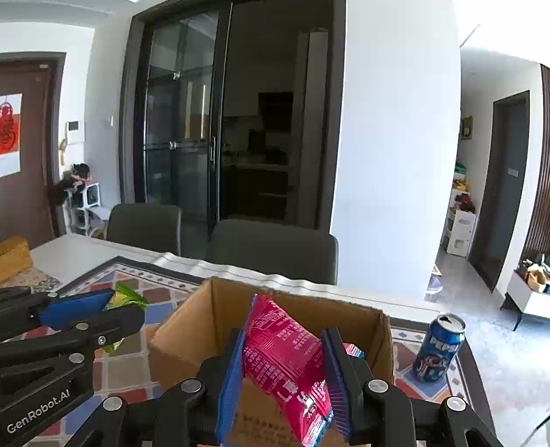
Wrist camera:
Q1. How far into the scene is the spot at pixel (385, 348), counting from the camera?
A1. ~246 mm.

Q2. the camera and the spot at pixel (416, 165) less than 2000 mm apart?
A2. Yep.

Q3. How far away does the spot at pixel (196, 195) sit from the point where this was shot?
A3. ~1765 mm.

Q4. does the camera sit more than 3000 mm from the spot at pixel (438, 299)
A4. Nope.

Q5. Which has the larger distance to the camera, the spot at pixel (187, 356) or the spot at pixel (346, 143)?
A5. The spot at pixel (346, 143).

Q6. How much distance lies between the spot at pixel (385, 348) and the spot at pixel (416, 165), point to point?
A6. ~1167 mm.

